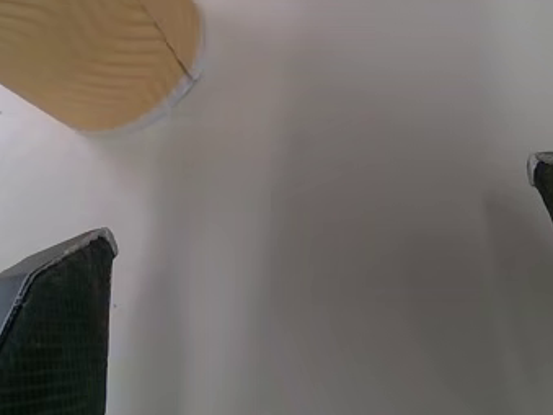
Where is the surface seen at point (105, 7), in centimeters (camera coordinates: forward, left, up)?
(12.9, 3.5, 4.1)

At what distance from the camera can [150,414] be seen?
0.419 feet

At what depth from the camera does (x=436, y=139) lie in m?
0.14

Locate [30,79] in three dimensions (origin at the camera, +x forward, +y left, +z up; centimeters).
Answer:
(13.8, 5.4, 2.8)

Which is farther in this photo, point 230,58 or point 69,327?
point 230,58

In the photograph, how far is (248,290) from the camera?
0.14m

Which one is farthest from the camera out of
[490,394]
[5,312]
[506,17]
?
[506,17]

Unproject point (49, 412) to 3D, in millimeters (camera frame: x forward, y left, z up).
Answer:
(75, 27, -24)

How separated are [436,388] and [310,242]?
3.9cm

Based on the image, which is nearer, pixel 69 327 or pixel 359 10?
pixel 69 327

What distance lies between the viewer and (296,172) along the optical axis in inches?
5.69

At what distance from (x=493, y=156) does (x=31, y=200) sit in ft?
0.36

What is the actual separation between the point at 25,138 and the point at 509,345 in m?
0.13

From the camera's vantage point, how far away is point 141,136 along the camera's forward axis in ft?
0.53

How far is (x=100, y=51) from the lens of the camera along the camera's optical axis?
13.7 centimetres

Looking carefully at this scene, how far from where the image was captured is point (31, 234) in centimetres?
15.5

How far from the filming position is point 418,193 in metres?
0.13

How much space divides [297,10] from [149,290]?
0.08 meters

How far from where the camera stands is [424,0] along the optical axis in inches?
6.12

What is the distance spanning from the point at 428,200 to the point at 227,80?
6.0 centimetres

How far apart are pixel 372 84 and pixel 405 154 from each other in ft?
0.07

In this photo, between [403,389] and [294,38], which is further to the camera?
[294,38]

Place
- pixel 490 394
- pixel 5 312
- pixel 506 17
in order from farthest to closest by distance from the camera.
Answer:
pixel 506 17 > pixel 490 394 > pixel 5 312
